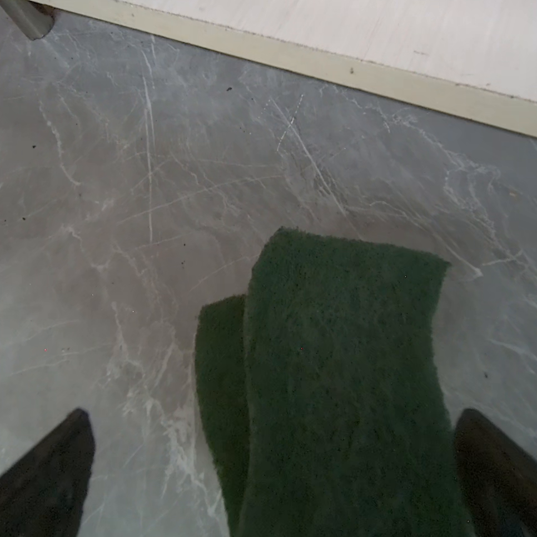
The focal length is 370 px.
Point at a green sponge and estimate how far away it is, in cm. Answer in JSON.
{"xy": [327, 423], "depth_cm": 12.1}
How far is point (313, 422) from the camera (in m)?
0.121
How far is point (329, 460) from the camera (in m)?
0.116
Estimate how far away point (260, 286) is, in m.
0.139
